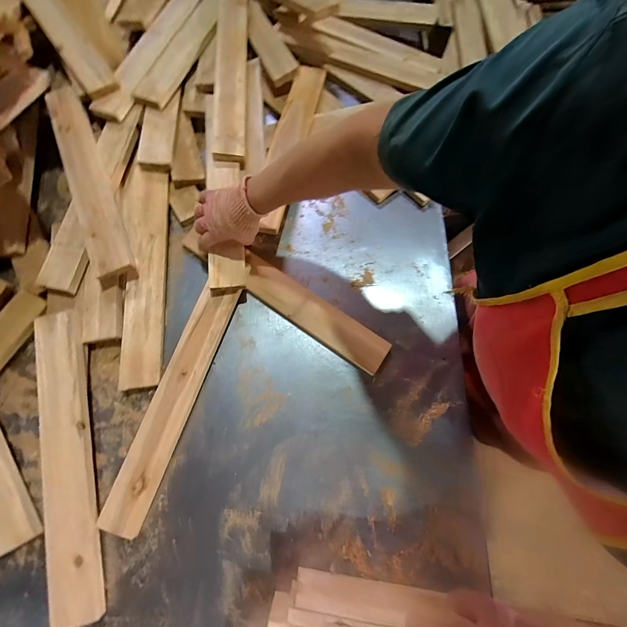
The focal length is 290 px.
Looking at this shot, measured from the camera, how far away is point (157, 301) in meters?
0.59

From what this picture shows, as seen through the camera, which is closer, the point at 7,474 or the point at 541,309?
the point at 541,309

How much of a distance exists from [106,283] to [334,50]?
87.4 centimetres

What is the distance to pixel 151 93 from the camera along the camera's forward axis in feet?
2.25

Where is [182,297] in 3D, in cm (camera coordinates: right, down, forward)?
(-27.6, -3.3, 61.3)

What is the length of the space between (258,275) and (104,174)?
0.40 m

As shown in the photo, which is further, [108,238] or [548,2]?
[548,2]

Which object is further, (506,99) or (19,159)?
(19,159)

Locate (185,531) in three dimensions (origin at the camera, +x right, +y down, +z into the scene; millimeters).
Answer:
(-215, 367, 490)

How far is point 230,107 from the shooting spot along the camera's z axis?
67.1 centimetres

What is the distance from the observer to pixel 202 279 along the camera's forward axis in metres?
0.63

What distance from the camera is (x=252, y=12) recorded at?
837mm

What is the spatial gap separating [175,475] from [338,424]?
298 mm

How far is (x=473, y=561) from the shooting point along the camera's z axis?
468 millimetres

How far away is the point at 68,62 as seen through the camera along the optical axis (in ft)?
2.19

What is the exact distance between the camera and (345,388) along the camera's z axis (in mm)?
552

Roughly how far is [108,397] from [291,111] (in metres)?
0.75

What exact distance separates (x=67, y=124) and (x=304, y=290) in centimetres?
65.4

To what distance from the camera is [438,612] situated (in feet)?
1.36

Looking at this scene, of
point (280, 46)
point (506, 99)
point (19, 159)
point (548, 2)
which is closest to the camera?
point (506, 99)

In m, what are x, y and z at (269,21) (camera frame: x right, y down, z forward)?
(-0.128, -0.860, 0.858)

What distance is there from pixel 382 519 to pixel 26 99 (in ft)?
3.75

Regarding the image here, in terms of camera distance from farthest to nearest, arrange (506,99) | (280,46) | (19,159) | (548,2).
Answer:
(548,2) → (280,46) → (19,159) → (506,99)
